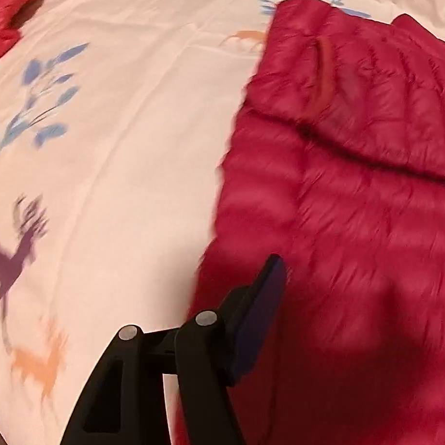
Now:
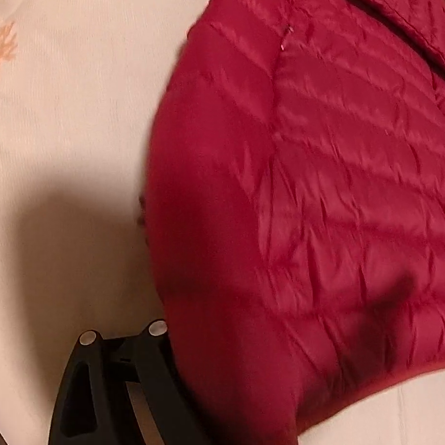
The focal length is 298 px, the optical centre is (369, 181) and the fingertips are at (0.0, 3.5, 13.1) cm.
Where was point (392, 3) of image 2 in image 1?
[420, 152]
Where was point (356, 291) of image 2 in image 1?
out of view
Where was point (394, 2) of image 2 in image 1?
[424, 149]
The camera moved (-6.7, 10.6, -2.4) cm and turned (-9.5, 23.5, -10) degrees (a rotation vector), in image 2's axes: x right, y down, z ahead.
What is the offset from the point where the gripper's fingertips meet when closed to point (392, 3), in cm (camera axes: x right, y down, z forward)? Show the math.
In image 1: (420, 152)
Lens distortion: too large to triangulate
Estimated depth ≈ 24.1 cm
Right of the camera ≈ 2.1 cm
Down from the camera ≈ -16.6 cm
Offset = (right, down, depth) - fingertips = (2.1, -16.6, 24.1) - (0.0, 3.5, 13.1) = (2.1, -20.1, 11.0) cm
If I closed now, would that point be between the fingertips? no
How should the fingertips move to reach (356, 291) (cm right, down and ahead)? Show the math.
In image 1: out of view, so can't triangulate
Estimated depth ≈ 11.9 cm
Right of the camera ≈ -0.6 cm
Down from the camera ≈ 4.6 cm
Offset = (right, down, depth) - fingertips = (-0.6, 4.6, 11.9) - (0.0, 3.5, 13.1) = (-0.6, 1.1, -1.2) cm
If I closed now, would that point be between the fingertips? yes
